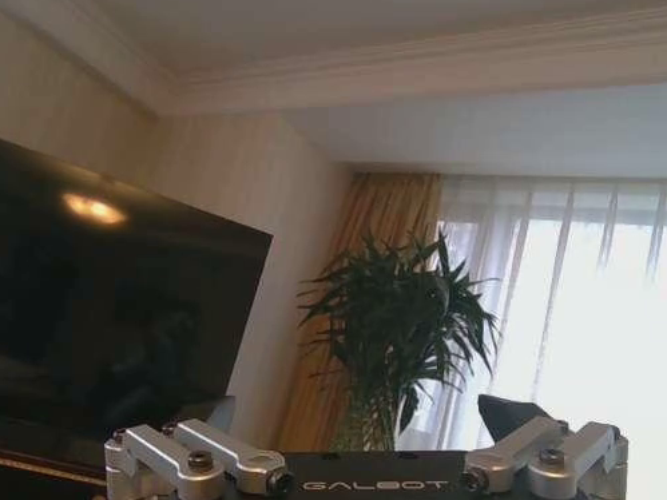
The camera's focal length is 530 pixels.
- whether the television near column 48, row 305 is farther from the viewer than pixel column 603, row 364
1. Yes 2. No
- 2
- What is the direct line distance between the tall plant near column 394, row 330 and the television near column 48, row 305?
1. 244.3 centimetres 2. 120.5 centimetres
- 2
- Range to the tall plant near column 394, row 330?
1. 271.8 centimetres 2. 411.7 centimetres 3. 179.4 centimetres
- 3
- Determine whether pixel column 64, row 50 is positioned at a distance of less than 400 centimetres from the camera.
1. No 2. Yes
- 2
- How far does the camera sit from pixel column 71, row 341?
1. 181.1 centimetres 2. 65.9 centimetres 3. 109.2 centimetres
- 1
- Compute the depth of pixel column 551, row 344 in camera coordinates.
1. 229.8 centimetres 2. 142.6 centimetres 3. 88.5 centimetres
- 1
